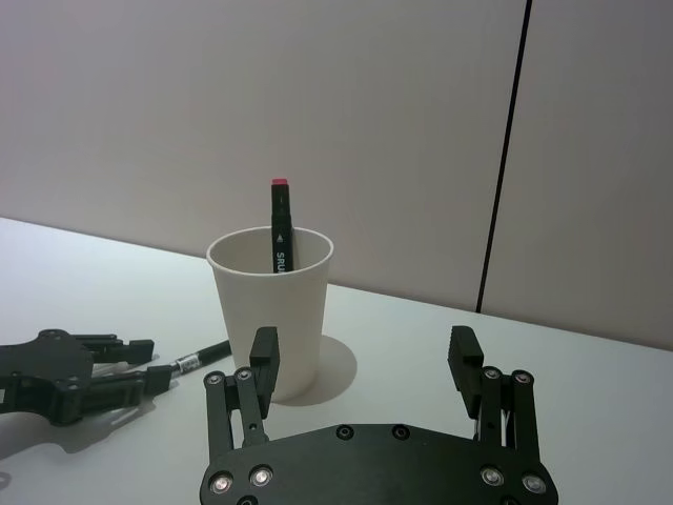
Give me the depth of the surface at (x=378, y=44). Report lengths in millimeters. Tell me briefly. The z-distance from the camera to the surface at (x=378, y=44) is 370 mm.
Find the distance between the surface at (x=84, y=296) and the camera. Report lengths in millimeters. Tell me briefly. From the viewpoint of this photo, the surface at (x=84, y=296) is 446 mm away.
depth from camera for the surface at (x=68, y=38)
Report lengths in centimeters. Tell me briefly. The surface at (x=68, y=38) appears at a camera distance of 48.9 cm.
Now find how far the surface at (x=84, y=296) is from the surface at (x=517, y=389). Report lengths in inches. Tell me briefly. A string stretched from the surface at (x=517, y=389) to the surface at (x=84, y=296) would measure 17.9 in.
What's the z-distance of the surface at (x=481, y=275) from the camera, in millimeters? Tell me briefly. The depth of the surface at (x=481, y=275) is 418 mm.
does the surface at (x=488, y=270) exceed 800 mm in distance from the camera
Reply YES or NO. NO
